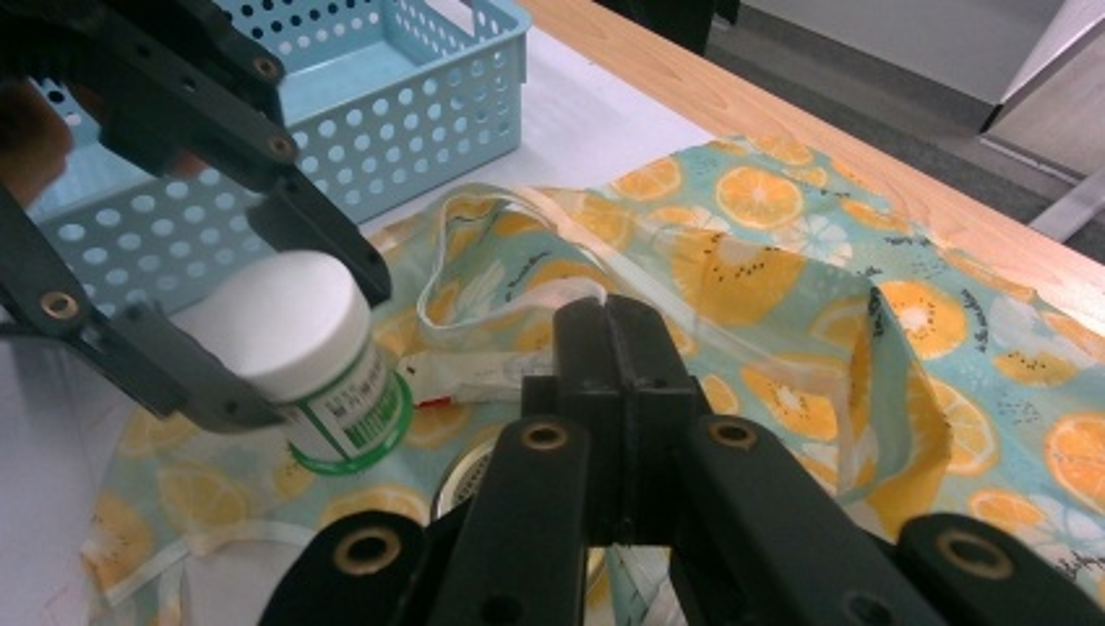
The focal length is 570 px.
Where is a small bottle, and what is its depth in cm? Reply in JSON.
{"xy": [282, 322], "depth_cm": 13.7}
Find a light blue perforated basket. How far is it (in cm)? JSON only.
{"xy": [400, 89], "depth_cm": 29.1}
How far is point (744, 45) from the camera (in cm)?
165.7
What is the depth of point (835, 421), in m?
0.24
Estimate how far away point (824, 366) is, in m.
0.24
